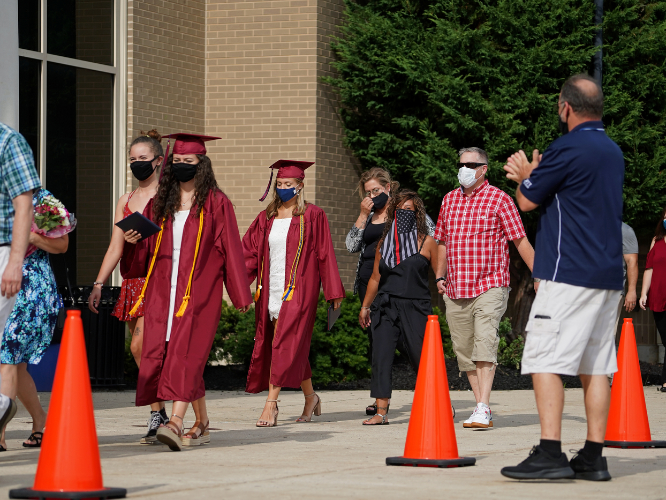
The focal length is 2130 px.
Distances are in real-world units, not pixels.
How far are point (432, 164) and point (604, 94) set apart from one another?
2.50m

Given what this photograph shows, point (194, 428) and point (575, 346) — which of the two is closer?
point (575, 346)

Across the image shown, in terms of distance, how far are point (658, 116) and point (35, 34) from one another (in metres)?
9.00

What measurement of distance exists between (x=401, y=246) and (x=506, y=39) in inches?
395

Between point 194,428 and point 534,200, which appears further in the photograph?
point 194,428

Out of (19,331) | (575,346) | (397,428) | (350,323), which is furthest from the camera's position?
(350,323)

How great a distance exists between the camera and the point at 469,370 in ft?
59.4

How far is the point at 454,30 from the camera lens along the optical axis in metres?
28.0

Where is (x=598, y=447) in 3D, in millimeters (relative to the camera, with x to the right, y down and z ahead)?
(1452, 1082, 11662)

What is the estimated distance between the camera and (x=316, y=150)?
1163 inches

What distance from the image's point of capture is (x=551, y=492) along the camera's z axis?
425 inches

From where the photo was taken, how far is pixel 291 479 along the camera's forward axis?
1141cm

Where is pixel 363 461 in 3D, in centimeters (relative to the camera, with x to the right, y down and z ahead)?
(19, 130, 1307)

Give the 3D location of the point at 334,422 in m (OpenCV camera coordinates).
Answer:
(0.02, 1.51, 18.69)

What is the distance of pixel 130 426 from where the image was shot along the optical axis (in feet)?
56.7

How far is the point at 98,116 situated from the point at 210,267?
13706 mm

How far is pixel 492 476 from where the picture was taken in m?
11.8

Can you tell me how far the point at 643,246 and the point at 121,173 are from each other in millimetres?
10716

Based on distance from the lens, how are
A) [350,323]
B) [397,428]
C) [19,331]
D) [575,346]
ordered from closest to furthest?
[575,346], [19,331], [397,428], [350,323]

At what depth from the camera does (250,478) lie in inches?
453

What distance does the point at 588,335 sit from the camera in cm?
1148

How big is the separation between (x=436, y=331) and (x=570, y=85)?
1.81 meters

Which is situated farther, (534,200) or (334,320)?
(334,320)
